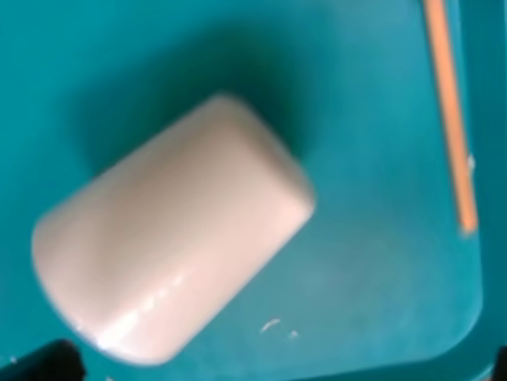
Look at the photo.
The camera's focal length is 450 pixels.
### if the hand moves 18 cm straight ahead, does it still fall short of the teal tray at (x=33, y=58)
No.

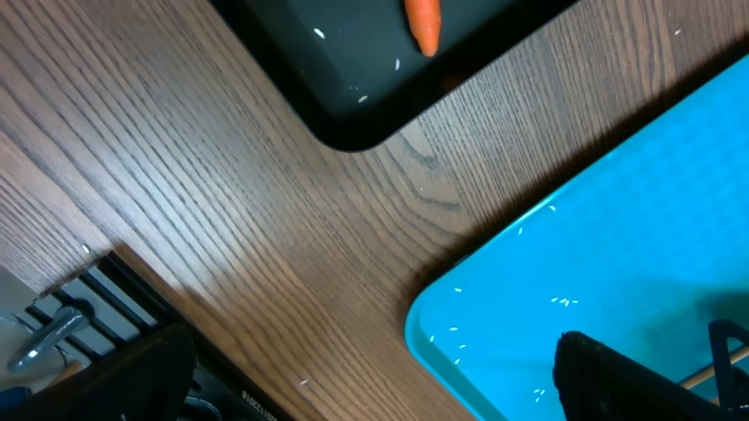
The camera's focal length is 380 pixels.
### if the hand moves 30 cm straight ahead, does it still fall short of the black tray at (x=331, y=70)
No.

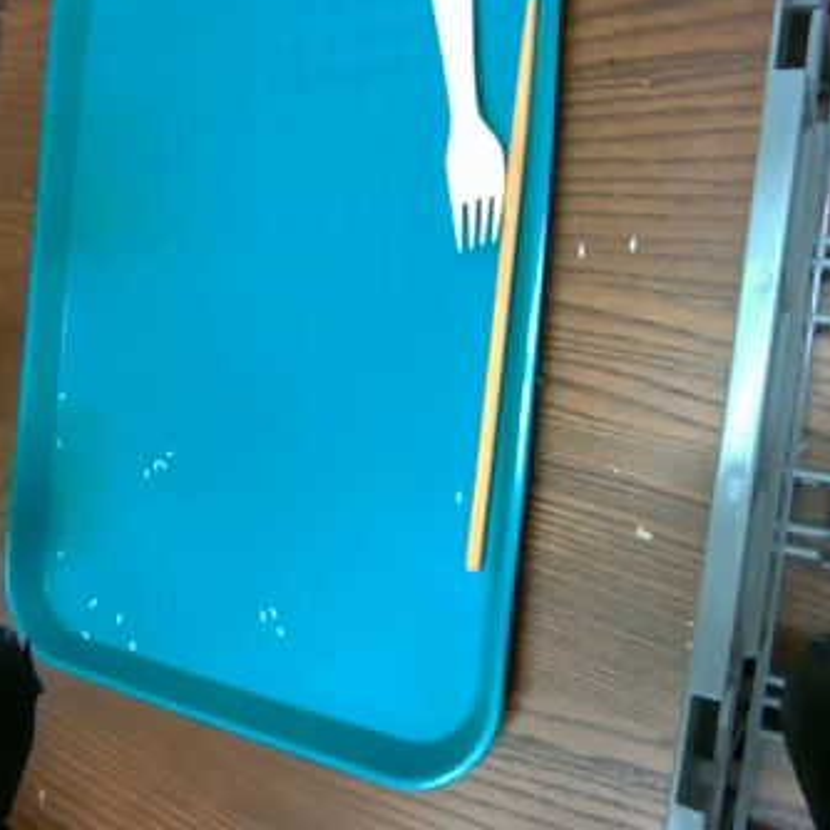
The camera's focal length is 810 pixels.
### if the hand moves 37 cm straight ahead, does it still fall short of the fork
No.

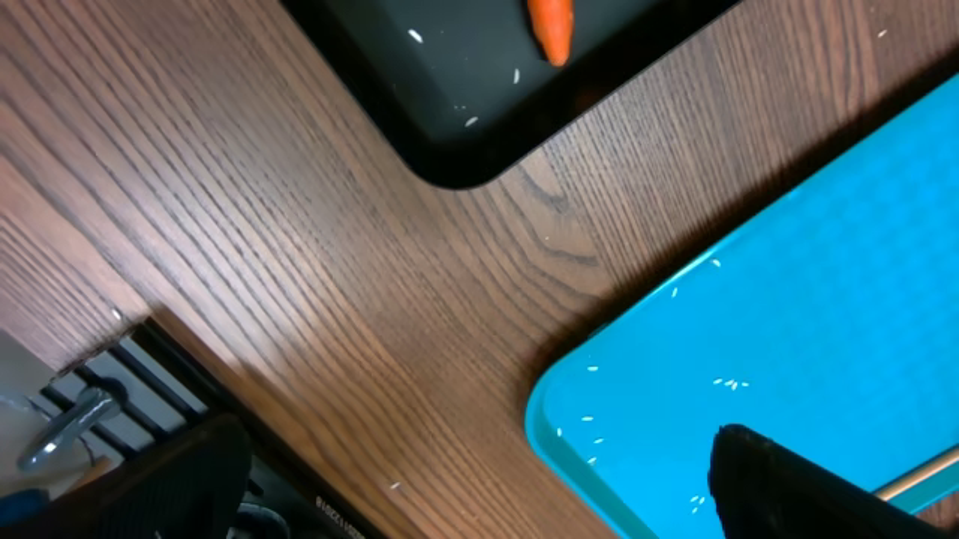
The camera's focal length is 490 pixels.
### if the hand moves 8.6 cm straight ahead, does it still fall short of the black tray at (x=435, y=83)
Yes.

